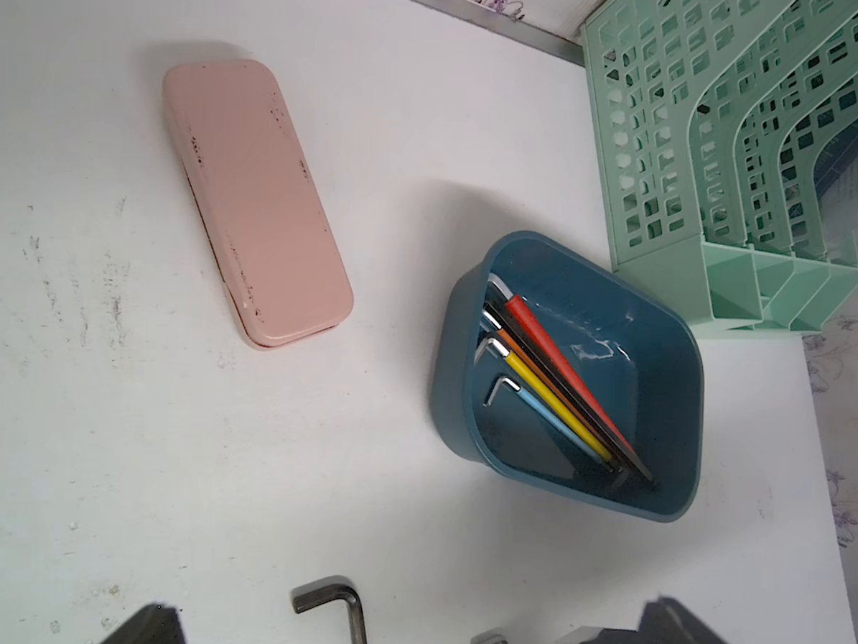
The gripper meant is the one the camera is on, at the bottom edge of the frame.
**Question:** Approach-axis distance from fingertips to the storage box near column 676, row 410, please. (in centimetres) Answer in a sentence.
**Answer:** Moving straight along its axis, the tool tip reaches the level of the storage box near column 676, row 410 after 29.5 centimetres.

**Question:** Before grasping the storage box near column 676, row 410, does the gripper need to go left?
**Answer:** no

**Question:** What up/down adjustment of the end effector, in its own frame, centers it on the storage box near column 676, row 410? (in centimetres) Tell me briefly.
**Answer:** The gripper should go 14.8 centimetres down.

